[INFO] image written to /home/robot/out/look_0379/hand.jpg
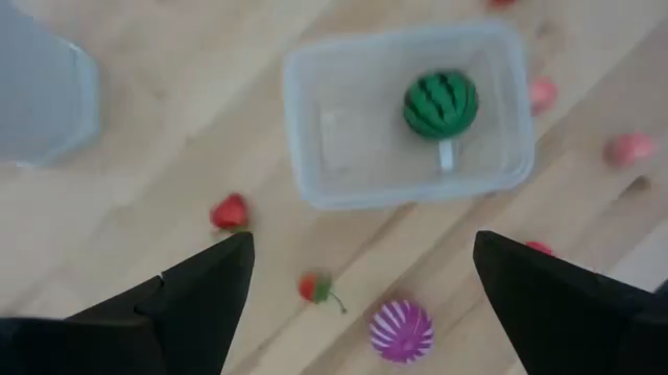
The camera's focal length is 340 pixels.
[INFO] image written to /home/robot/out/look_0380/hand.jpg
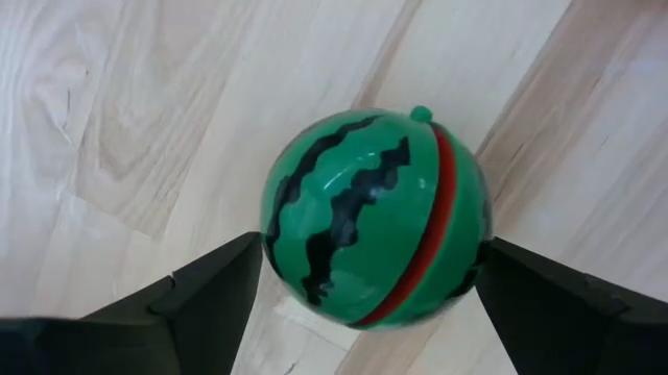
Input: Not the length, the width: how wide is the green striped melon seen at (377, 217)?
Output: The physical width of the green striped melon seen at (377, 217) comes out to 6.0 centimetres.
